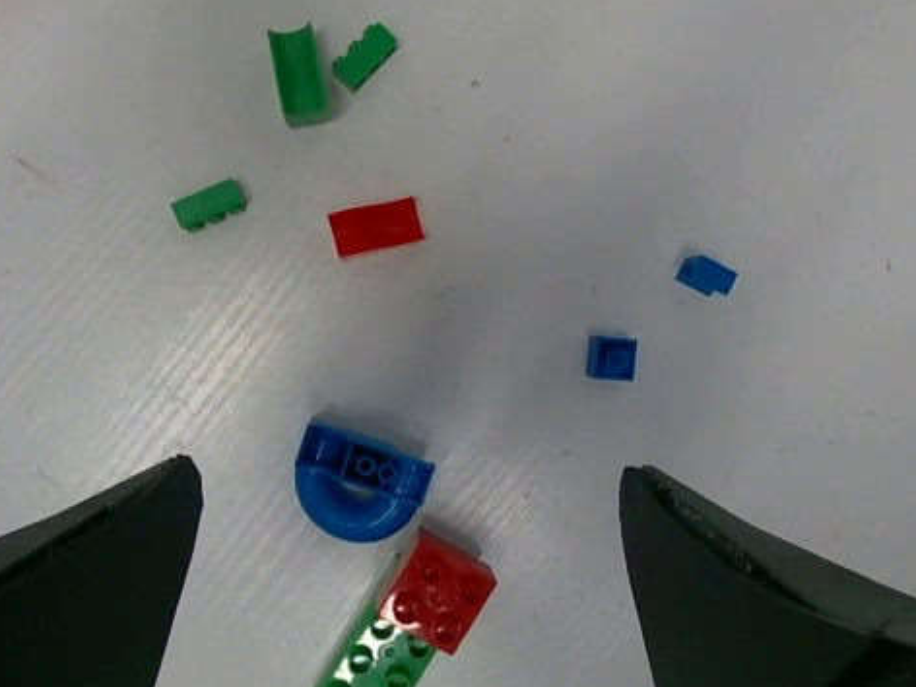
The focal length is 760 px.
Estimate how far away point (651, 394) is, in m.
0.296
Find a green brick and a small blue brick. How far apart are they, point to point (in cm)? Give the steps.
Green brick: at (373, 672), depth ≈ 28.4 cm
Small blue brick: at (701, 274), depth ≈ 28.0 cm
Offset across the image ≈ 19.2 cm
Depth offset = 28.4 - 28.0 = 0.4 cm
Total distance = √(offset across the image² + depth offset²) = √(19.2² + 0.4²) = 19.2 cm
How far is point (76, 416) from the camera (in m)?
0.276
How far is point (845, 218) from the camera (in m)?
0.296
